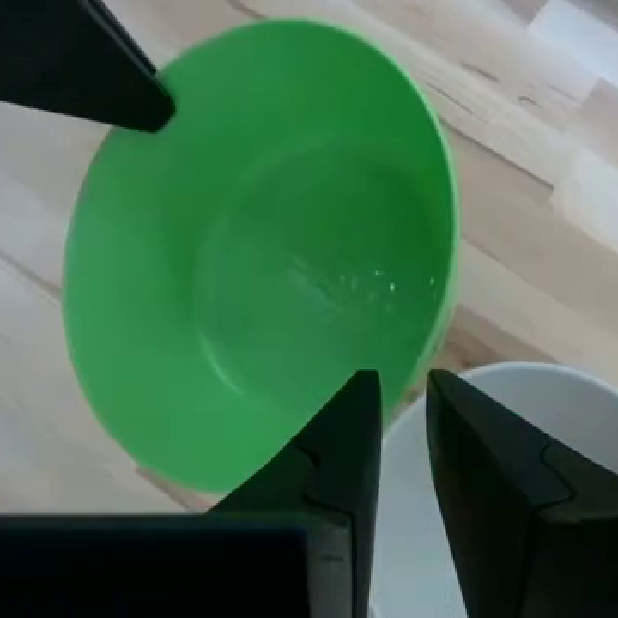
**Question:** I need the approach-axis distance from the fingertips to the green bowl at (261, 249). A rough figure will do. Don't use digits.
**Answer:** Eight centimetres.

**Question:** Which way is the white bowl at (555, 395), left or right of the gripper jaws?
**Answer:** Right.

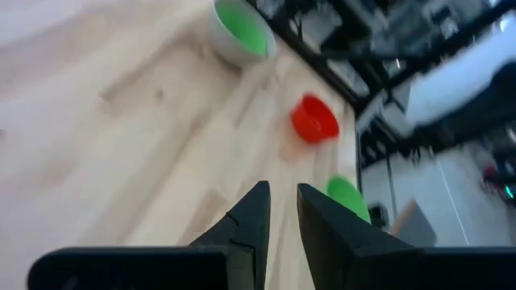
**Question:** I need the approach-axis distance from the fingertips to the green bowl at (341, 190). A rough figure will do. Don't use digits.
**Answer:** Thirty-two centimetres.

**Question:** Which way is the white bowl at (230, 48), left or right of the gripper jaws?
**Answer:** Left.

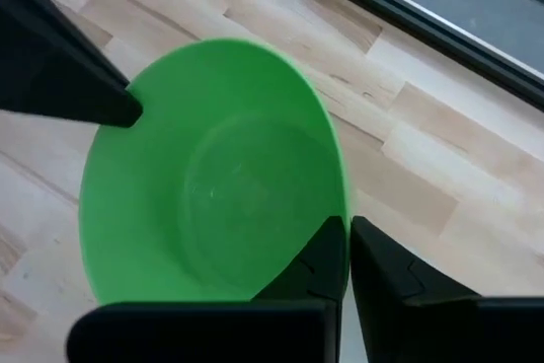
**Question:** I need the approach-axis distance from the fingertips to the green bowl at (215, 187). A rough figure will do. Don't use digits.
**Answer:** Six centimetres.

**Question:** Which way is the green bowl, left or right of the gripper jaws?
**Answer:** Left.

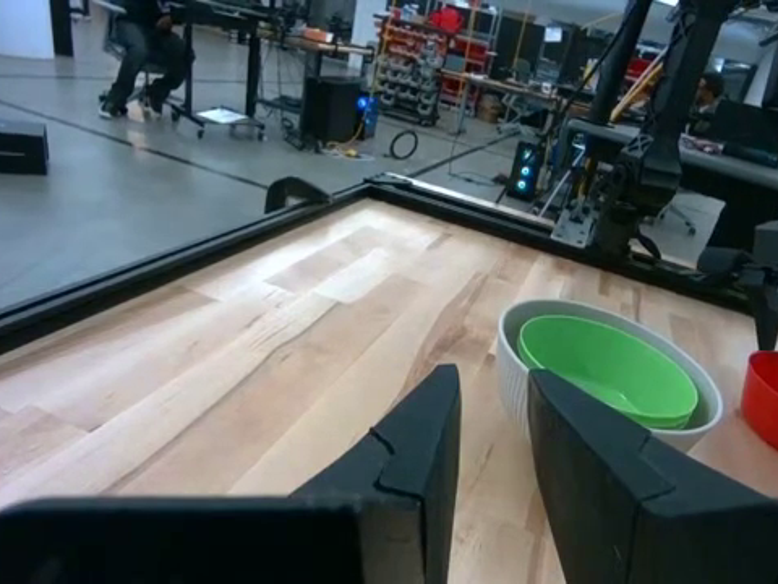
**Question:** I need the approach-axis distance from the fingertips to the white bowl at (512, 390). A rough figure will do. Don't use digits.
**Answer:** Twenty-two centimetres.

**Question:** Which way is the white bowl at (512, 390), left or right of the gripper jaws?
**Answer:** Right.

